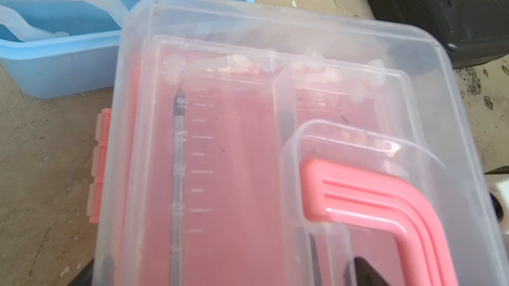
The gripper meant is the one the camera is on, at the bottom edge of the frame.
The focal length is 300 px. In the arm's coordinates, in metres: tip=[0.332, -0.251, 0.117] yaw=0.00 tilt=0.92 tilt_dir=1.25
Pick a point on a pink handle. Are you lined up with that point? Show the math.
Pink handle: pixel (353, 196)
Where the gripper would land if lowered straight down: (164, 258)
Gap right in the image ≈ 0.043 m
Gap up in the image ≈ 0.024 m
Image right, in the arm's axes = (cos(yaw), sin(yaw)) = (cos(0.00), sin(0.00)) = (1.000, 0.000)
Image up, in the arm's axes = (-sin(yaw), cos(yaw)) = (0.000, 1.000)
Move = gap right × image right + gap up × image up = 0.043 × (1.000, 0.000) + 0.024 × (0.000, 1.000) = (0.043, 0.024) m
Target = tip + move = (0.332, -0.251) + (0.043, 0.024) = (0.375, -0.227) m
Length of the move = √(0.043² + 0.024²) = 0.049 m
Lined up (within 0.02 m)? 0.049 ≥ 0.02, so no
